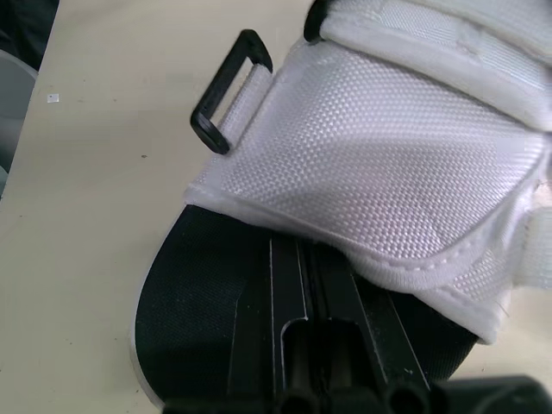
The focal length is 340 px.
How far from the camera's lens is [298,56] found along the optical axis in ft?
0.281

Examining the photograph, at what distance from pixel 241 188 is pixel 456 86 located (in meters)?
0.055

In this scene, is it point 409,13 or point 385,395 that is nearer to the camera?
point 385,395

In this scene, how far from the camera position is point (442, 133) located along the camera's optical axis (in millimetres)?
76

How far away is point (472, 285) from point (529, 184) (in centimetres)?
3.1

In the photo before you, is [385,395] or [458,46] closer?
[385,395]

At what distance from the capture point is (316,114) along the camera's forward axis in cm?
7.6

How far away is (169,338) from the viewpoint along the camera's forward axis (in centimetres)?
9.4

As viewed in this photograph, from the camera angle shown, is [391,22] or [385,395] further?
[391,22]

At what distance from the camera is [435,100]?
0.250 ft

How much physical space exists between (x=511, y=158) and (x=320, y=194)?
4.9cm

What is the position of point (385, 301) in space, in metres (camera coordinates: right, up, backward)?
(0.021, -0.018, -0.066)

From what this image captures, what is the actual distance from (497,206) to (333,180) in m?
0.039

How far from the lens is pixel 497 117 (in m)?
0.080

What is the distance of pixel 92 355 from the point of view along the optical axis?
0.141 metres

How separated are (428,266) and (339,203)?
0.023 metres

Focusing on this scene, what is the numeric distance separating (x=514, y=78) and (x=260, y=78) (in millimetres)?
61

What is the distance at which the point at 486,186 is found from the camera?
0.077 meters

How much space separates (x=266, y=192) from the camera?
0.076 meters

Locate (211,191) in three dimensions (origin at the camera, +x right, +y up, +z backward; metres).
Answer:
(-0.015, 0.004, -0.077)

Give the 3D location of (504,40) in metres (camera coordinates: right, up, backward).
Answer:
(0.055, 0.041, -0.081)
